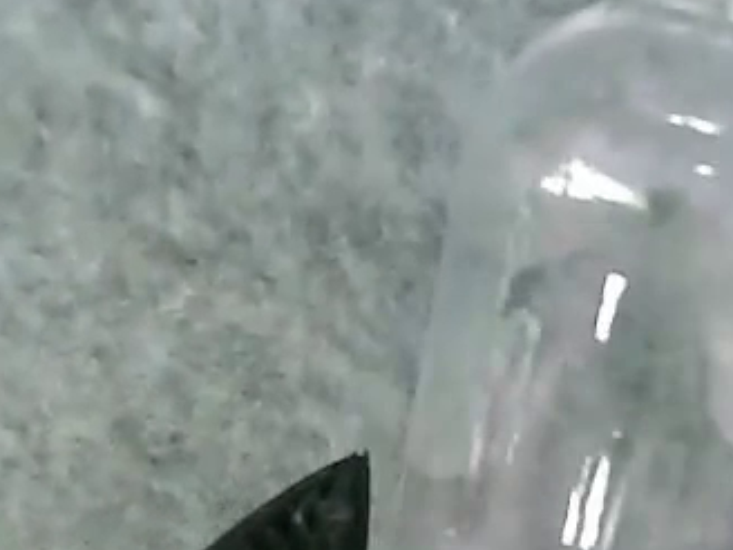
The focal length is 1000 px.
Does the uncapped bottle at (x=649, y=354) sit beyond the 30cm mark from the camera? nope
Does the spot at pixel (x=345, y=285) sit beyond the 5cm mark from the camera? yep
Does the spot at pixel (x=532, y=338) sit beyond the 30cm mark from the camera? nope
Does the spot at pixel (x=696, y=376) sit beyond the 8.7cm mark from the camera? yep
